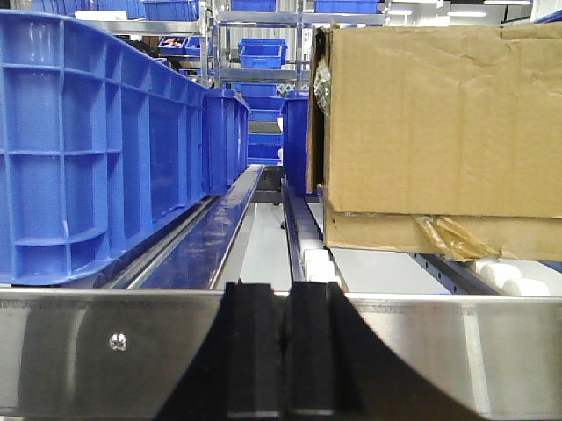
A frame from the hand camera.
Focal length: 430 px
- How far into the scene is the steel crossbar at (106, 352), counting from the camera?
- 22.9cm
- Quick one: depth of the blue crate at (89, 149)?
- 29.0cm
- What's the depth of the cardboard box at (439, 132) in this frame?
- 36.7cm
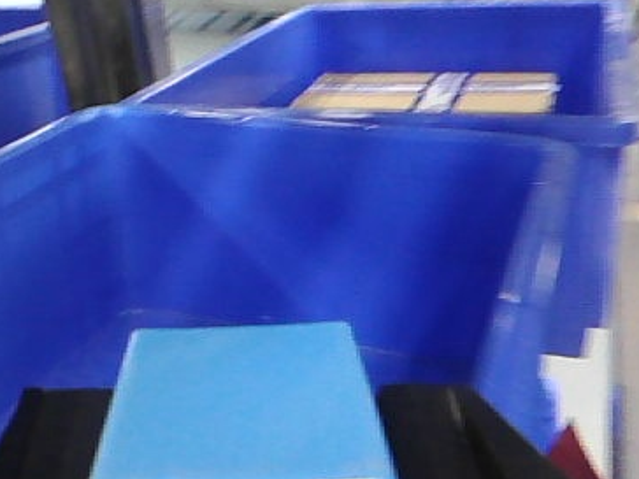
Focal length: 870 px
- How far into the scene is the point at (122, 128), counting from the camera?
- 58.1cm
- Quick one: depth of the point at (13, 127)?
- 85.6cm
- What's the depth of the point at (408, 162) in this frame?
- 53.5cm
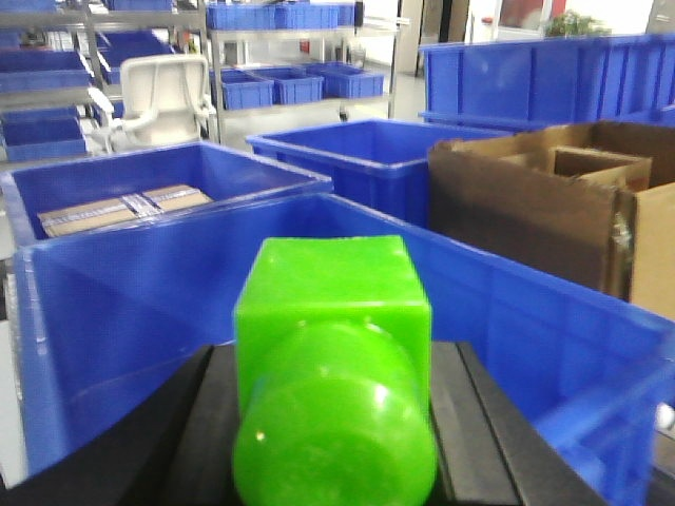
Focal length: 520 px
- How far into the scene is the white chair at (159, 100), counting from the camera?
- 209.2cm
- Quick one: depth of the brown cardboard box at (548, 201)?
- 54.1cm
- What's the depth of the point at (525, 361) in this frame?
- 39.5cm
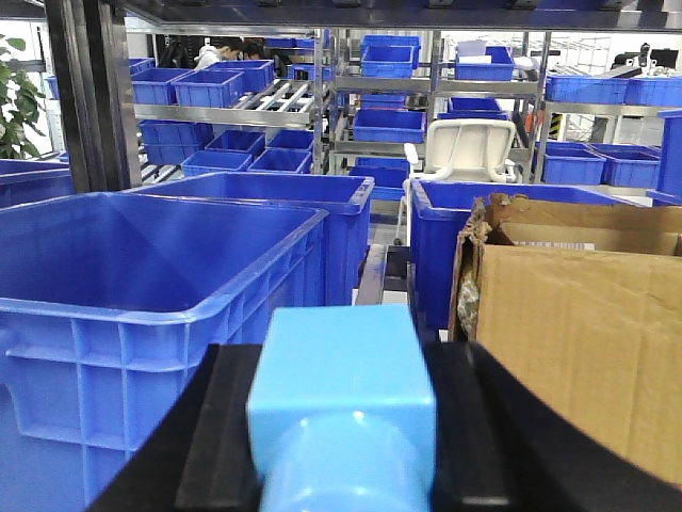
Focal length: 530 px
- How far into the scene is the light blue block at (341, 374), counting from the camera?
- 9.0cm
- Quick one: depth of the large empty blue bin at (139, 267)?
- 71.3cm
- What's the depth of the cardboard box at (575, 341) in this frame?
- 37.2cm
